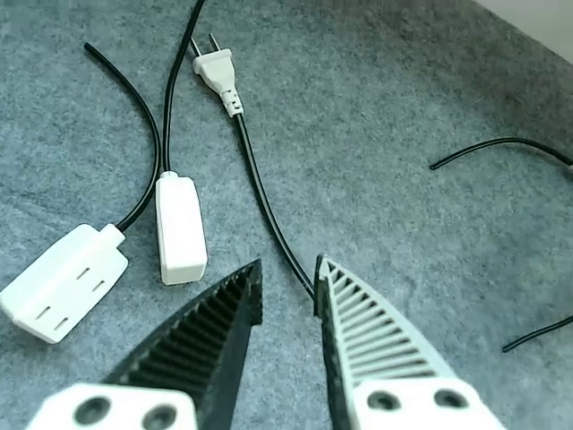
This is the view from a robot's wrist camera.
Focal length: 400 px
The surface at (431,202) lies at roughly 27.4 cm from the camera.
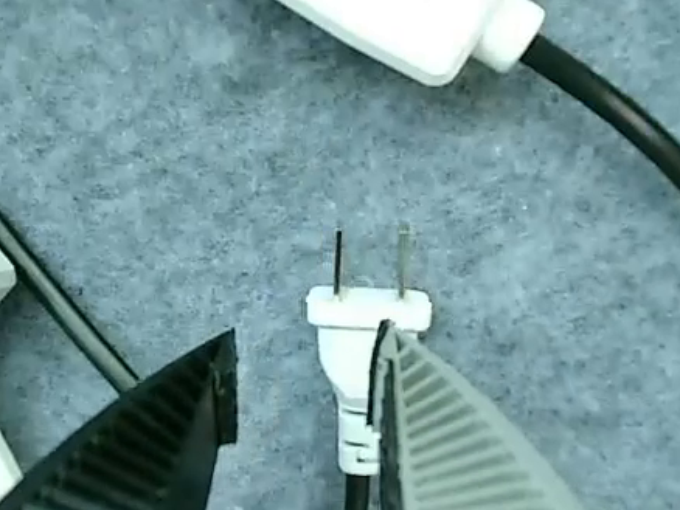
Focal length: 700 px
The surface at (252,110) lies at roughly 13.6 cm from the camera.
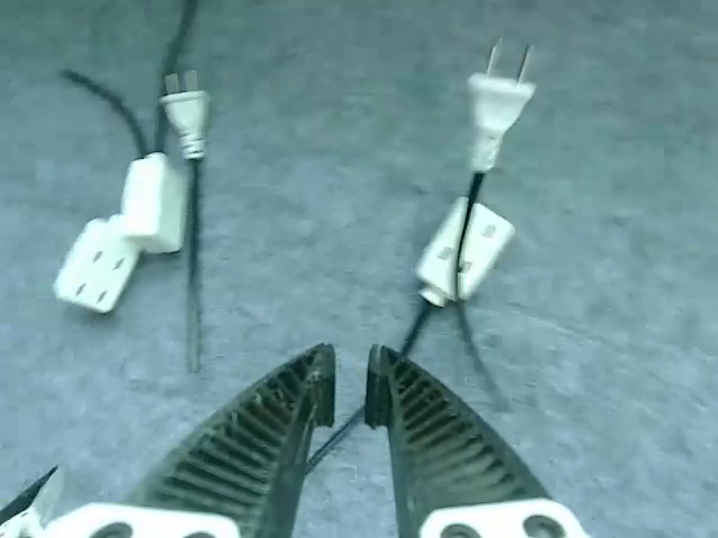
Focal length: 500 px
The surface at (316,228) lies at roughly 28.9 cm from the camera.
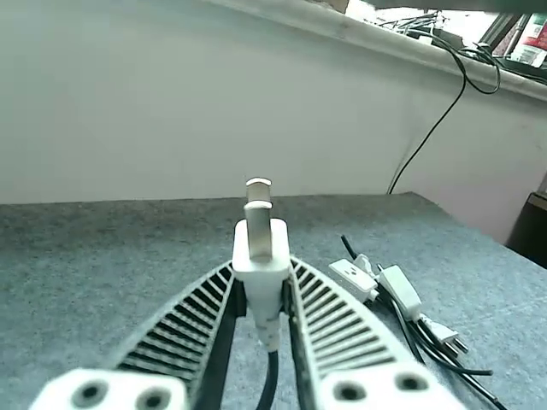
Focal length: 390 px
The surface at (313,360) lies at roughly 8.1 cm from the camera.
